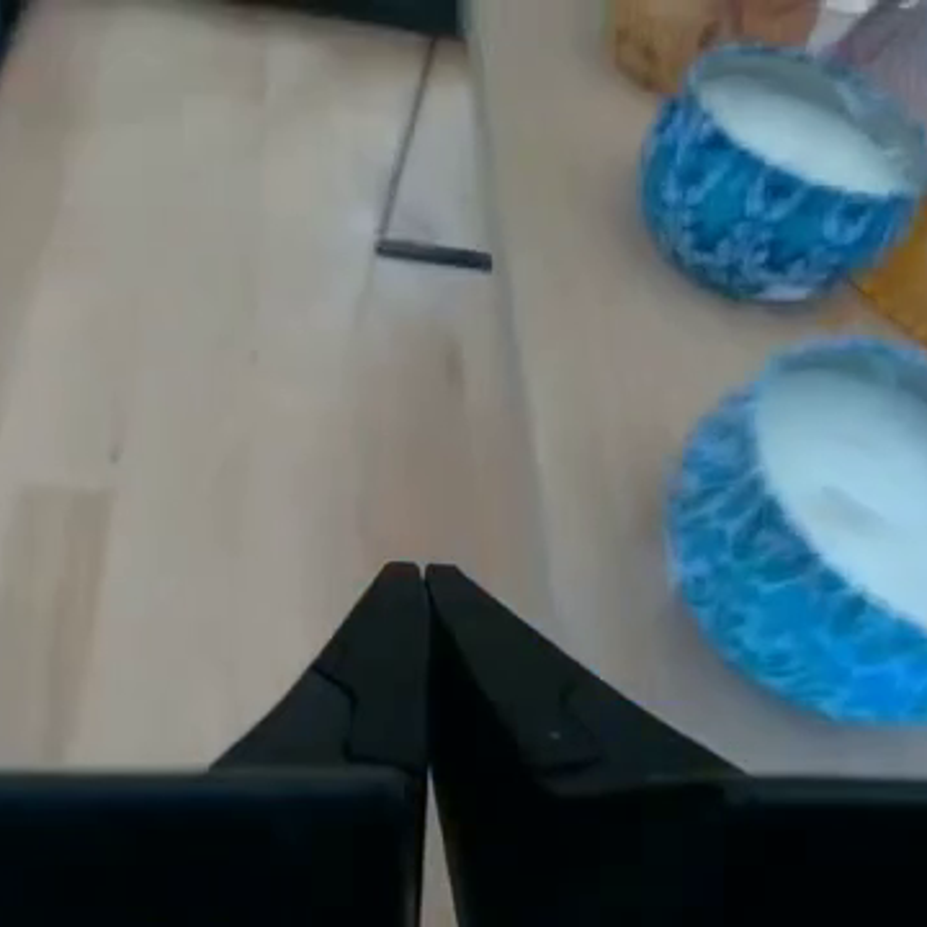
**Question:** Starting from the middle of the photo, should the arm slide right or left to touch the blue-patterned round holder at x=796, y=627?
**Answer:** right

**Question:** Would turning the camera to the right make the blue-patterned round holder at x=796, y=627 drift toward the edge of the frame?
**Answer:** no

